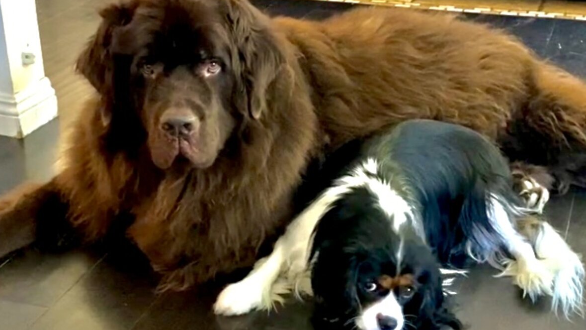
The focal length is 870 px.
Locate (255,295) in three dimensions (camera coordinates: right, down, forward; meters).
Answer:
(-0.10, 0.35, 2.33)

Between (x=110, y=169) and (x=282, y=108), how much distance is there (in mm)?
505

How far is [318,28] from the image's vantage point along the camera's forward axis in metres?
2.75

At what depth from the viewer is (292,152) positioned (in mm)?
2439

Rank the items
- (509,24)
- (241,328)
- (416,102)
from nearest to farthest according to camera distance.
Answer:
(241,328)
(416,102)
(509,24)

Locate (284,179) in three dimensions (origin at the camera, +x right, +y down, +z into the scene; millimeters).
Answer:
(-24, 40, 2445)

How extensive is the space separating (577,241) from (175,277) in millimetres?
1175

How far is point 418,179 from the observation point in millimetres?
2443

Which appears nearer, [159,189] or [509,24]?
[159,189]

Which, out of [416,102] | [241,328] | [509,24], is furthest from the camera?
[509,24]

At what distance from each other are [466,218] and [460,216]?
0.06 ft

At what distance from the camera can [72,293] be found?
2.38 m

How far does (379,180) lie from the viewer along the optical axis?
2.37 meters

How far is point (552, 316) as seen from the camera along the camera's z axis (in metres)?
2.30

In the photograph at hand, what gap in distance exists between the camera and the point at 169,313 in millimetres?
2317

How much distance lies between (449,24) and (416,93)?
1.14ft

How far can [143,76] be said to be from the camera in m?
2.24

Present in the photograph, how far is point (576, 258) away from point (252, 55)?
3.48 feet

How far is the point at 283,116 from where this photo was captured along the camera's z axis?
7.93 ft

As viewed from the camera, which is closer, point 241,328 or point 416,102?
point 241,328

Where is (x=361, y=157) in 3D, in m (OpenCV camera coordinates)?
(0.20, -0.02, 2.50)

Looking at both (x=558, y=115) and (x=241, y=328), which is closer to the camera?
(x=241, y=328)

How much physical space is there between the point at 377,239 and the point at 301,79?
61 cm
